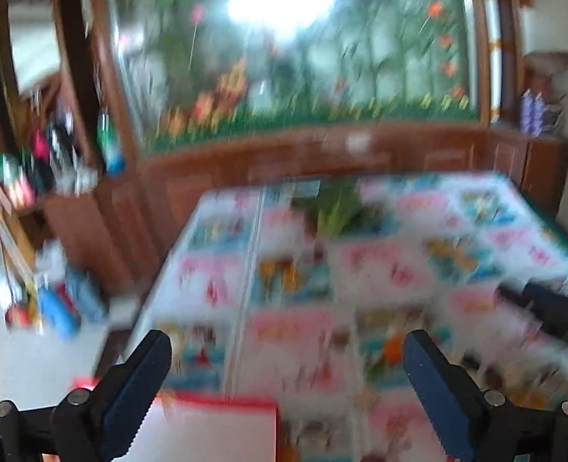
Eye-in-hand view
Q1. Distance from camera: which is greater, point (363, 17) or point (486, 380)?
A1. Point (363, 17).

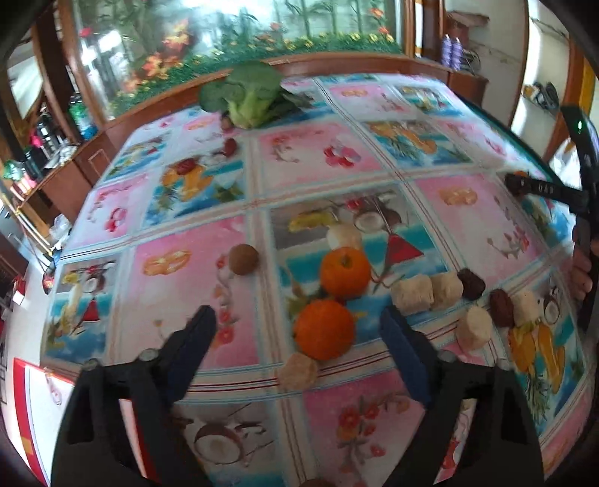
Q2. Distance from camera: which is greater, point (252, 61) or point (135, 386)?
A2. Point (252, 61).

